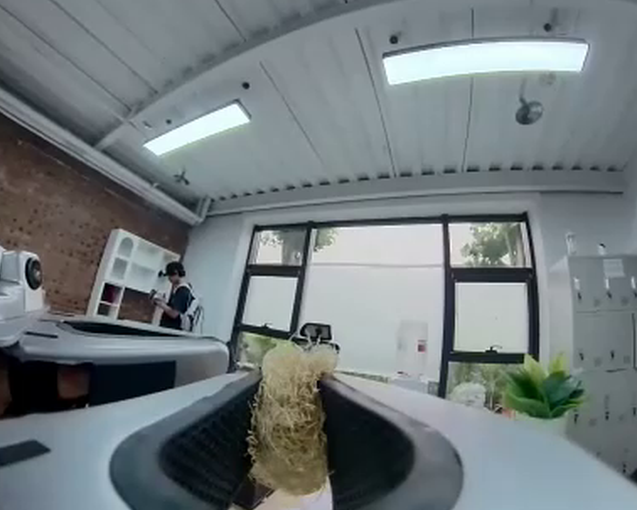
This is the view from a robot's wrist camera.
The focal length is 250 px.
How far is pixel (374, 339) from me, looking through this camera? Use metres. 2.744
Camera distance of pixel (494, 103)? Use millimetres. 1645
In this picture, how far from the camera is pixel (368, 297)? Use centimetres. 291.7
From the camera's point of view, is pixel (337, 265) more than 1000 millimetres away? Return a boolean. True
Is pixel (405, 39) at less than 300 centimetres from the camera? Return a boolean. True
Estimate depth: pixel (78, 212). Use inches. 86.1
